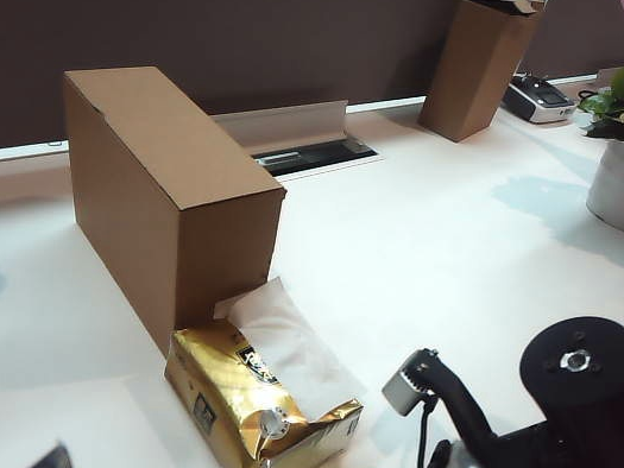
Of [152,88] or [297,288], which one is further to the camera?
[297,288]

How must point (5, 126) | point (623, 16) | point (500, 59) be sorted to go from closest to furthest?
point (5, 126) < point (500, 59) < point (623, 16)

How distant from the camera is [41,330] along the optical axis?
47.4 cm

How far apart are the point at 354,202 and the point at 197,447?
447 mm

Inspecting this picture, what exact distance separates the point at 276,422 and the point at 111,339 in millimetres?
192

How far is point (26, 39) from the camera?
0.599 m

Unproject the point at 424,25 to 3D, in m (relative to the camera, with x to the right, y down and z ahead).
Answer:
(0.208, -0.383, 1.009)

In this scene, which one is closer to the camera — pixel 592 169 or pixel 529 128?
pixel 592 169

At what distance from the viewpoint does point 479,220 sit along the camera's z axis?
32.21 inches

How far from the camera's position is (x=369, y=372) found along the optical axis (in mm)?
519

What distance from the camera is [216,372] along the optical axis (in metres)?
0.405

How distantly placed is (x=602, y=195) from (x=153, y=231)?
0.769 meters

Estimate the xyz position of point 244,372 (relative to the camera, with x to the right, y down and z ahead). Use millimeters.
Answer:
(-51, 105, 405)

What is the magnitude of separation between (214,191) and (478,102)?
76.9 centimetres

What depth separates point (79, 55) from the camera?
0.644 meters

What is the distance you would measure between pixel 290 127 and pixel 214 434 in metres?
0.587

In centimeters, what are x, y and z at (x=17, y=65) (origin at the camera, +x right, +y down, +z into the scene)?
(-32.8, -18.7, 60.9)

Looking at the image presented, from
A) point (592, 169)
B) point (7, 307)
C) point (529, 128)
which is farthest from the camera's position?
point (529, 128)

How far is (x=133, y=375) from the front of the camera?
0.458 metres

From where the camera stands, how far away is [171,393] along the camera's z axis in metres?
0.451

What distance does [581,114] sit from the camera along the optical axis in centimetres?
138.0

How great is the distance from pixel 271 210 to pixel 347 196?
1.220ft

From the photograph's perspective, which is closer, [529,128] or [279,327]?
[279,327]
